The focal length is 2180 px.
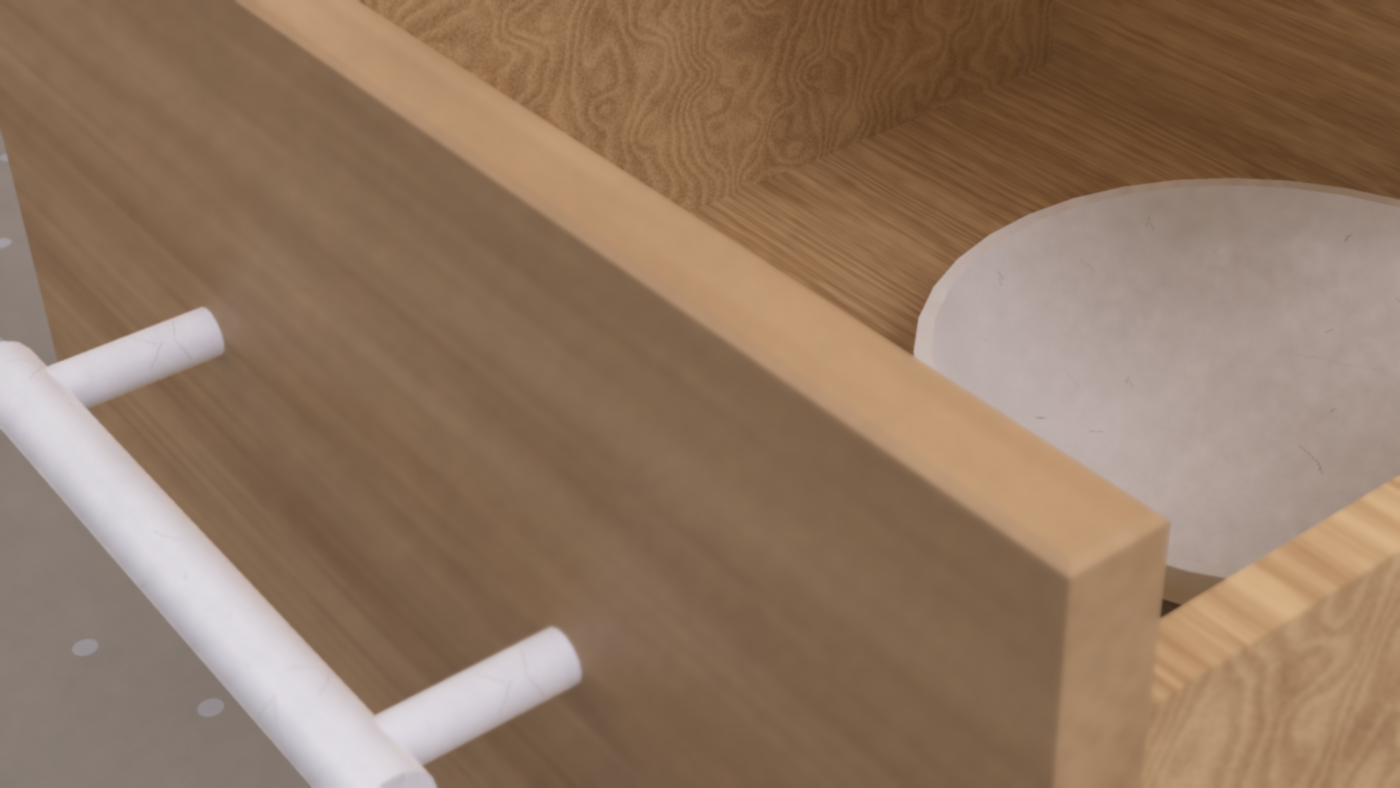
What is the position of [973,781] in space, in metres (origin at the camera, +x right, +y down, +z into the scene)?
(0.026, 0.036, 0.205)

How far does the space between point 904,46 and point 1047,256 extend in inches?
3.97

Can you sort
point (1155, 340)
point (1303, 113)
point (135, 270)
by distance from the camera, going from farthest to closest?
point (1303, 113) → point (1155, 340) → point (135, 270)

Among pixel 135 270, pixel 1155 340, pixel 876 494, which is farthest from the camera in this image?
pixel 1155 340

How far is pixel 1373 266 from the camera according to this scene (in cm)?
43.0

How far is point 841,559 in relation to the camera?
8.24 inches

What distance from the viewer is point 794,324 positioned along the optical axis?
0.694 ft

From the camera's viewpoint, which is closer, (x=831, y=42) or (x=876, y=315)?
(x=876, y=315)

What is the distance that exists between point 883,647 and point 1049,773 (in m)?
0.022

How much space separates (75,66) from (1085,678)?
21.7 centimetres

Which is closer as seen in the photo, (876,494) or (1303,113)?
(876,494)

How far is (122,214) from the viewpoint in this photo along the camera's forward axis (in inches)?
13.87

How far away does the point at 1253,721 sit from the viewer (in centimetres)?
21.7

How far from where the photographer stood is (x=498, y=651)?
29.1 cm

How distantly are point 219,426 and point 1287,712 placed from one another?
192 mm

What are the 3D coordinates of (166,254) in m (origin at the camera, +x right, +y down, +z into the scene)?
(-0.084, -0.022, 0.342)

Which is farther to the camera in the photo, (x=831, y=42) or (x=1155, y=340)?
(x=831, y=42)

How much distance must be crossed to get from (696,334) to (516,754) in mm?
104

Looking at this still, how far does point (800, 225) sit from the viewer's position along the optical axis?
1.596 ft

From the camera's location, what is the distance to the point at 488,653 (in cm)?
29.4

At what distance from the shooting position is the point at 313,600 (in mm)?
347

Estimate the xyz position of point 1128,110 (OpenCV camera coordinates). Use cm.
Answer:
(10.3, -6.8, 52.5)

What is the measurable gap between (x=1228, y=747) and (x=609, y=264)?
79mm
